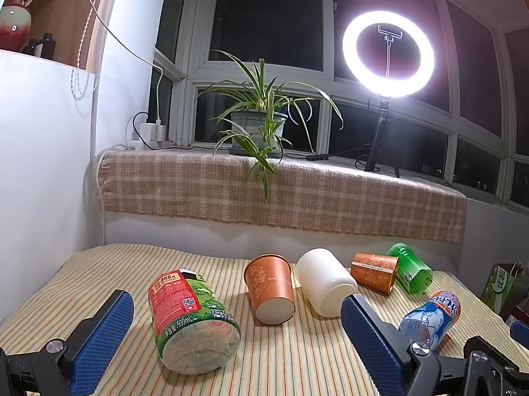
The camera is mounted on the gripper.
Which way along the image's horizontal axis does the green plastic bottle near (411, 269) need to go to meet the orange patterned paper cup near (270, 289)? Reply with left or right.
=> left
Depth relative to the camera, the white plastic cup near (325, 281) vs the green-and-red labelled plastic bottle near (191, 322): closer or farther?
=> farther
Compared with the green-and-red labelled plastic bottle near (191, 322), is the blue-and-orange labelled plastic bottle near (433, 318) further right or left in the photo?
=> right
Is the orange patterned paper cup near (270, 289) too wide for the fingers, given they open to 0.03 m?
=> Yes.
